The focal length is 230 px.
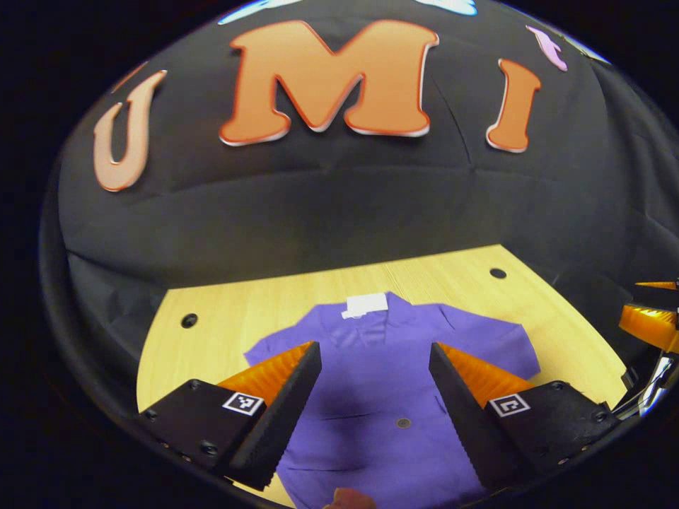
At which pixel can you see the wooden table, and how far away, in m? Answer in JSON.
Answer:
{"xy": [228, 317], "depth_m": 0.503}

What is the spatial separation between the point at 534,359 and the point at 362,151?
549 millimetres

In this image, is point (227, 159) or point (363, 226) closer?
point (227, 159)

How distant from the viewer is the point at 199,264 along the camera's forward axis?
539 millimetres

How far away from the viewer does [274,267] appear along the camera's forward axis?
588 mm

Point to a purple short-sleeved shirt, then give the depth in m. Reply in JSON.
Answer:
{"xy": [377, 396], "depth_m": 0.286}

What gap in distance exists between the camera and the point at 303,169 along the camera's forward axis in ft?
1.29

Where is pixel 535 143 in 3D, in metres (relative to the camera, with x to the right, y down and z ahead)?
(0.477, -0.335, 0.344)

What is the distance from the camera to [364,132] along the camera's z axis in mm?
348

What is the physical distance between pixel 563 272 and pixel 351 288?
1.05m

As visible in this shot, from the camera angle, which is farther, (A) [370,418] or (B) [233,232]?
(B) [233,232]

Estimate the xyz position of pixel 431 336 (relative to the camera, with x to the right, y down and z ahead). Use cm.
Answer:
(17.1, 18.0, 37.8)

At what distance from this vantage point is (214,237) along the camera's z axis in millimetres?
482

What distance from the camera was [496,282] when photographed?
48.8cm

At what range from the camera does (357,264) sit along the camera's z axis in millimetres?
615

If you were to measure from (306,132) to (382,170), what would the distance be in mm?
171

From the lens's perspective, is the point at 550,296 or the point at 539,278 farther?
the point at 539,278

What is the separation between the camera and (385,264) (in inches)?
24.63

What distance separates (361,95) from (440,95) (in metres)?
0.16
